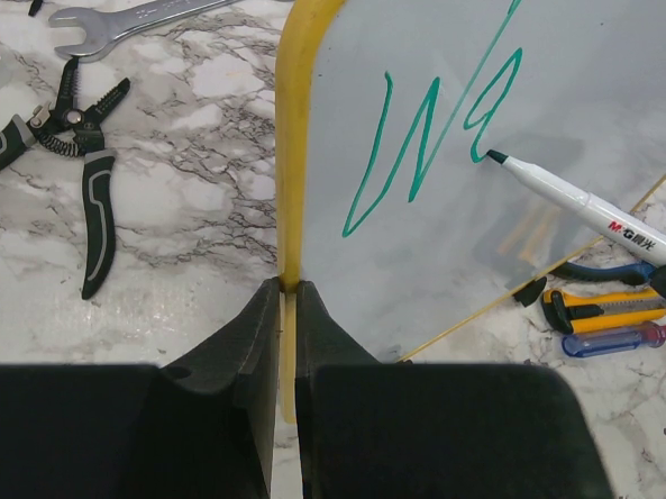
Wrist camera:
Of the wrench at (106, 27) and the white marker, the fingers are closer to the white marker.
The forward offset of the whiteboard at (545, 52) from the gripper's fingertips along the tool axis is 3.7 centimeters.
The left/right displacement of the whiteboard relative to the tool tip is 7.3 centimeters to the right.
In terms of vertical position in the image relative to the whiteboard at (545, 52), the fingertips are further down.
